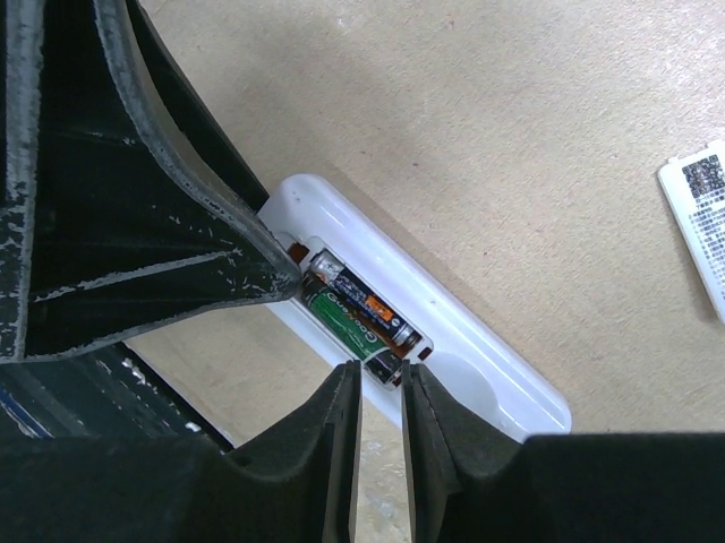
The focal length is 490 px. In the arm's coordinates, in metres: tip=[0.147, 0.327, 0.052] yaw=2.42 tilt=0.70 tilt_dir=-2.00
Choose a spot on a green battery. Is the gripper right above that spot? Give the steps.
Green battery: pixel (324, 304)
Going straight down, the gripper lands at: (396, 347)
Error right in the picture ≈ -0.025 m
Error up in the picture ≈ 0.014 m
Picture right, in the arm's axes = (cos(yaw), sin(yaw)) = (cos(2.42), sin(2.42)) = (-0.751, 0.661)
Picture up, in the arm's axes = (-sin(yaw), cos(yaw)) = (-0.661, -0.751)
Move = error right × picture right + error up × picture up = -0.025 × (-0.751, 0.661) + 0.014 × (-0.661, -0.751) = (0.010, -0.027) m
Target = tip + move = (0.147, 0.327) + (0.010, -0.027) = (0.157, 0.300) m
Distance to move = √(0.010² + (-0.027)²) = 0.029 m
Lined up (within 0.02 m)? 0.029 ≥ 0.02, so no
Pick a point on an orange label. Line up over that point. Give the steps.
Orange label: pixel (374, 304)
Going straight down, the gripper lands at: (396, 347)
Error right in the picture ≈ -0.008 m
Error up in the picture ≈ 0.014 m
Picture right, in the arm's axes = (cos(yaw), sin(yaw)) = (cos(2.42), sin(2.42)) = (-0.751, 0.661)
Picture up, in the arm's axes = (-sin(yaw), cos(yaw)) = (-0.661, -0.751)
Move = error right × picture right + error up × picture up = -0.008 × (-0.751, 0.661) + 0.014 × (-0.661, -0.751) = (-0.003, -0.016) m
Target = tip + move = (0.147, 0.327) + (-0.003, -0.016) = (0.144, 0.311) m
Distance to move = √((-0.003)² + (-0.016)²) = 0.016 m
Lined up to begin with (within 0.02 m)? 0.016 < 0.02, so yes
